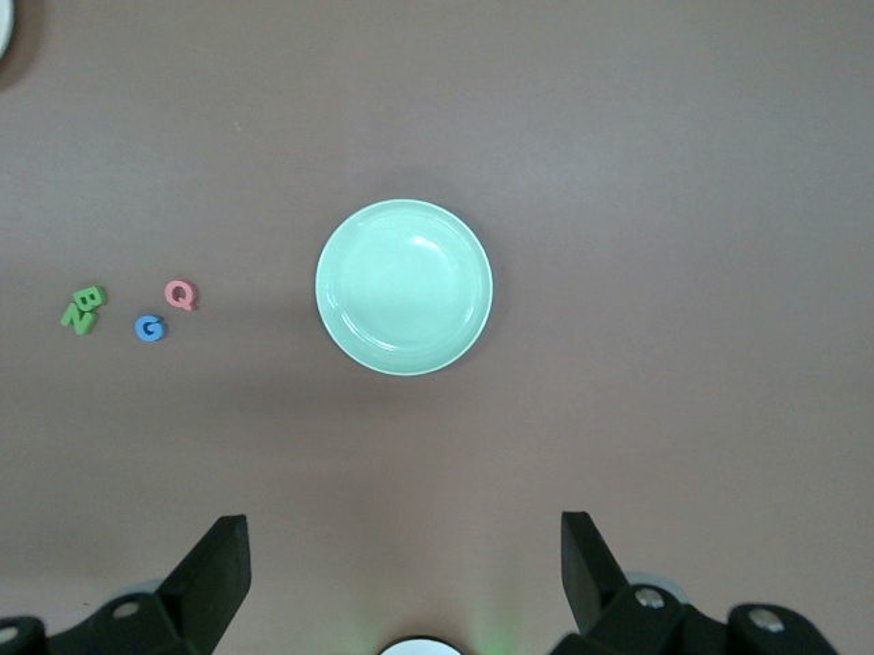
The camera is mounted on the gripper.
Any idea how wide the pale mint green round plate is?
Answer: 19.8 centimeters
